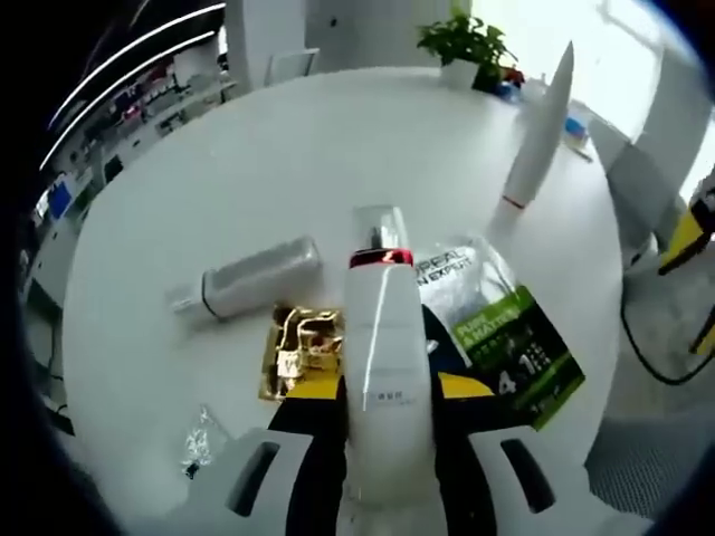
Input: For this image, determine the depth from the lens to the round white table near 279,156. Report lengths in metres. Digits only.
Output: 0.26
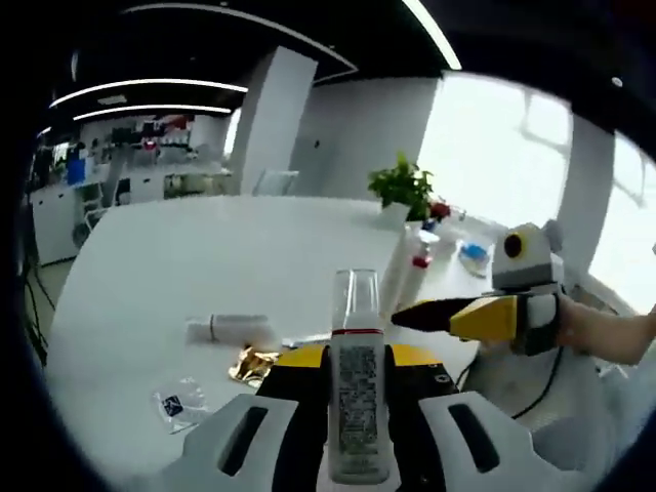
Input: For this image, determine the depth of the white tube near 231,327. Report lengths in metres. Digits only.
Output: 0.24
